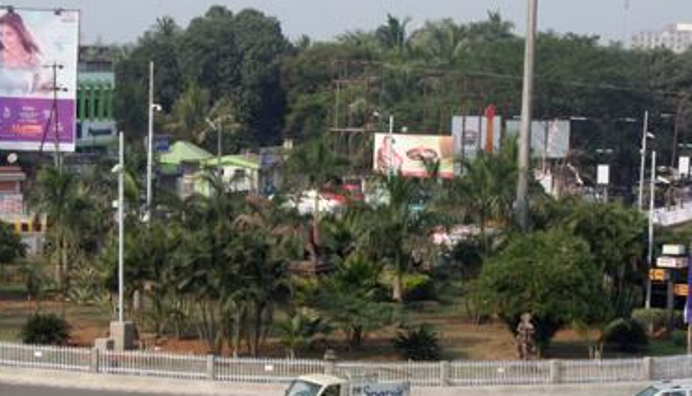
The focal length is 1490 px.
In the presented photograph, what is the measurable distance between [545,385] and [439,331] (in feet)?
24.7

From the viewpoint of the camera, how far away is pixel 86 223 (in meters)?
46.8

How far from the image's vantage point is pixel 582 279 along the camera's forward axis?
3847 cm

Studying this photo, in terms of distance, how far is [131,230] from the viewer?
40.8 meters

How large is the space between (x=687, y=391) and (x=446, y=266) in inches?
778

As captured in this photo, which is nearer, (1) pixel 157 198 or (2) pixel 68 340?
(2) pixel 68 340

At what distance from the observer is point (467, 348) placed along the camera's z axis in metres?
40.2

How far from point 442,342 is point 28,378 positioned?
11.8 metres

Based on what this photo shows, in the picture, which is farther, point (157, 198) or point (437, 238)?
point (437, 238)

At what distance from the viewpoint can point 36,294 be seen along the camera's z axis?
146ft

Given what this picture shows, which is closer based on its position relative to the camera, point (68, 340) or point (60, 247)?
point (68, 340)

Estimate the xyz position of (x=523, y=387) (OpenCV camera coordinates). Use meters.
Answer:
(4.17, 4.46, 35.06)

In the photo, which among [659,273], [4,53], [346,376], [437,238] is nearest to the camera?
[346,376]

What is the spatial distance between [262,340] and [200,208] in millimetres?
4133

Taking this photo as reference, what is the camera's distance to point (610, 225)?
150 ft

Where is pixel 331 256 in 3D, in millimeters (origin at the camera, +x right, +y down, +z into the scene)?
(-454, 1785, 45222)

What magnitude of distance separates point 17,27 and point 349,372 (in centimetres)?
4522

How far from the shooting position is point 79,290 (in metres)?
42.9

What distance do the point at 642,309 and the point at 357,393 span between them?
18.1 metres

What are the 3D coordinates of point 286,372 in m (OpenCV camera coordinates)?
(-1.38, 4.02, 34.25)

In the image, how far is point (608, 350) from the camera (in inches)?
1620

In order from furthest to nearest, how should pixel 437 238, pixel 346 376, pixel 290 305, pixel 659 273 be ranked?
pixel 437 238, pixel 659 273, pixel 290 305, pixel 346 376

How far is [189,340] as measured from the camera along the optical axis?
3943 cm
